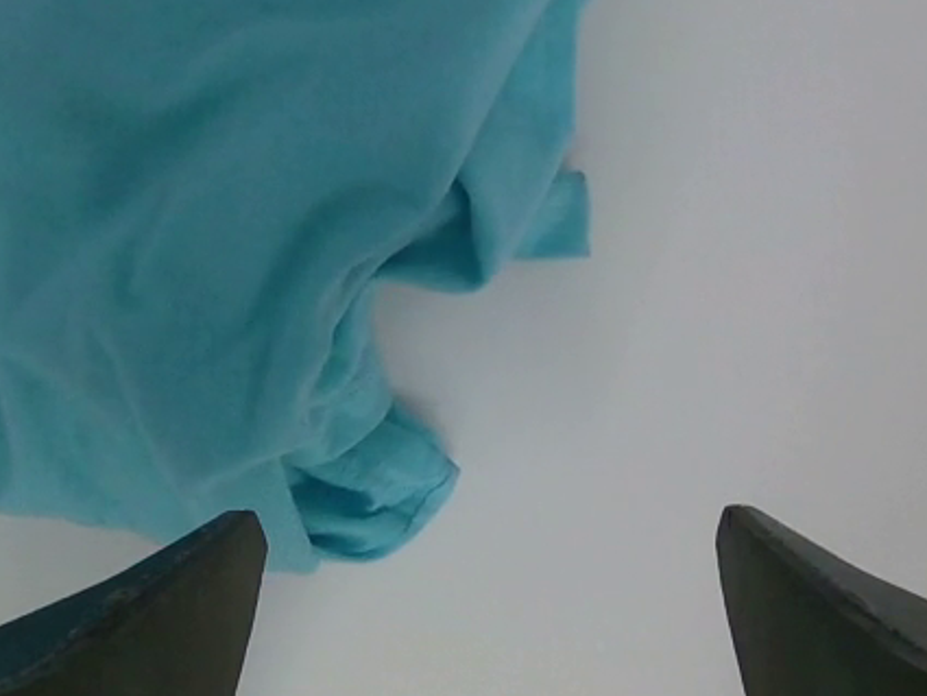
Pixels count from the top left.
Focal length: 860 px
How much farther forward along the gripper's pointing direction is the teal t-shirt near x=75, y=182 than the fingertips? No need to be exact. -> 0.07 metres
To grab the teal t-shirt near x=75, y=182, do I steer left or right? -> left
